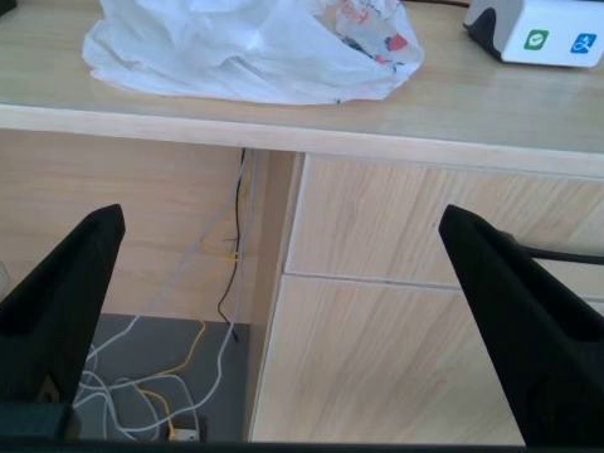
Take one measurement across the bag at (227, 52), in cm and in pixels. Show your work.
Physical size ~ 27.8 cm
Opposite edges: (82, 52), (423, 52)
Size in the image = 423 - 82 = 341 px
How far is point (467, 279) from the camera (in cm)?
11.7
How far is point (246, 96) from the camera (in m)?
0.295
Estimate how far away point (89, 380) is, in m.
1.141
